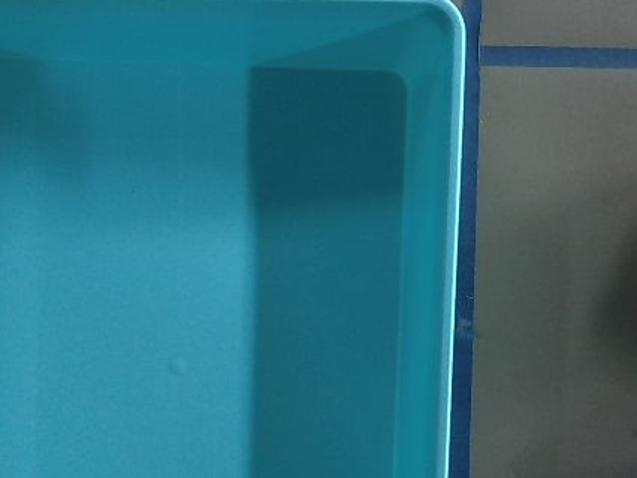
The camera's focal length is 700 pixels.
Give me the range from the camera to point (x=235, y=405). Tell me briefly. -> 35.5 centimetres from the camera.
please estimate depth for point (x=411, y=402)
Answer in a sentence. -> Point (x=411, y=402) sits about 31.5 centimetres away.
Let me know the depth of point (x=97, y=57). Answer in a sentence. -> Point (x=97, y=57) sits about 33.6 centimetres away.
Depth reading at point (x=598, y=120)? Tell me briefly. -> 33.9 centimetres from the camera.
Would point (x=555, y=457) be more than 80 centimetres from the camera in this shot? -> no
